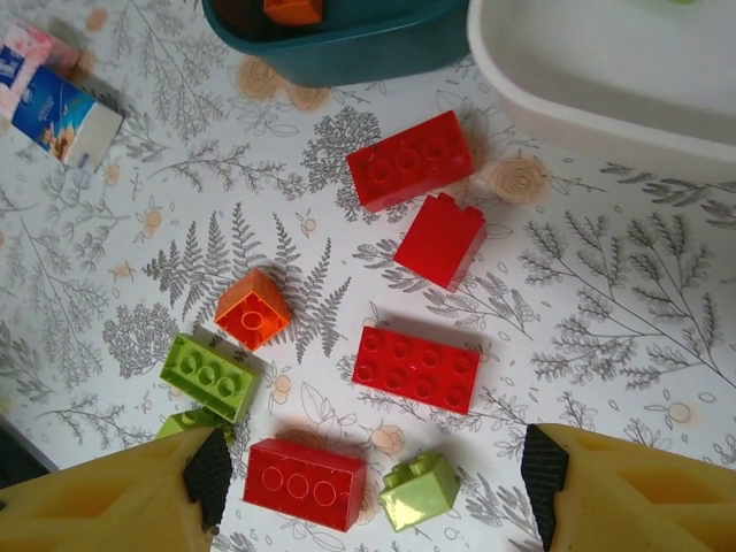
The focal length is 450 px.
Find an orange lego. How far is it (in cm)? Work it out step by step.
Pixel: (251, 313)
Edge pixels: (230, 334), (277, 288)
Apparent size = √((277 - 230)² + (334 - 288)²) = 66 px
Real size ≈ 3.9 cm
Depth = focal length × real size / apparent size = 450 × 3.9 / 66 = 26.6 cm
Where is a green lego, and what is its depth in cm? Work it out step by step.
Pixel: (422, 488)
Edge pixels: (383, 505), (453, 473)
Apparent size = √((453 - 383)² + (505 - 473)²) = 77 px
Real size ≈ 3.9 cm
Depth = focal length × real size / apparent size = 450 × 3.9 / 77 = 22.8 cm
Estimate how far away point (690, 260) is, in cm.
21.6
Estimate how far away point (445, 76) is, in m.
0.27
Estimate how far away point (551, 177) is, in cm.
24.0
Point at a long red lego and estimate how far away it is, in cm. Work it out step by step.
Pixel: (426, 158)
Edge pixels: (355, 184), (464, 141)
Apparent size = √((464 - 355)² + (184 - 141)²) = 117 px
Real size ≈ 6.3 cm
Depth = focal length × real size / apparent size = 450 × 6.3 / 117 = 24.2 cm
